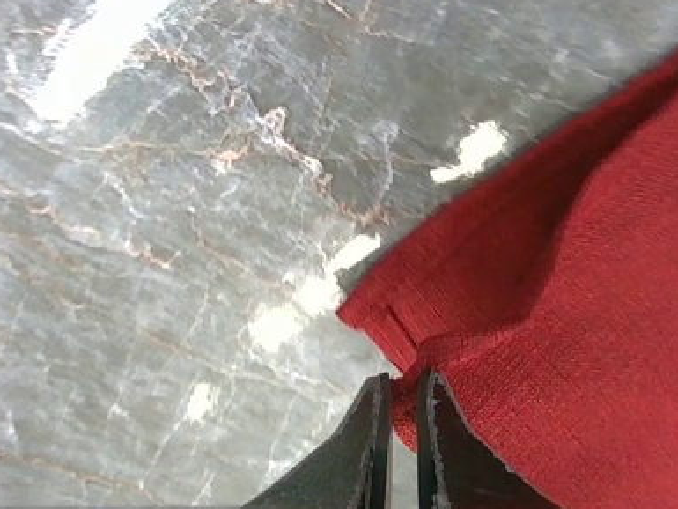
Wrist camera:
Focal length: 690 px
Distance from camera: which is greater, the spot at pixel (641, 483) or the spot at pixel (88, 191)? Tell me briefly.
the spot at pixel (641, 483)
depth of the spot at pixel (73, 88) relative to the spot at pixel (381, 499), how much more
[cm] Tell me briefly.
Roughly 7.6 cm farther from the camera.
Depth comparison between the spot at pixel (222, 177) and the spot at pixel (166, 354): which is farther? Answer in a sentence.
The spot at pixel (166, 354) is deeper.
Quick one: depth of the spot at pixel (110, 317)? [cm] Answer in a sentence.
I'd estimate 18.8 cm.
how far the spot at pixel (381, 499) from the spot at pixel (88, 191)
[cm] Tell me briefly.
Close to 11.7 cm.
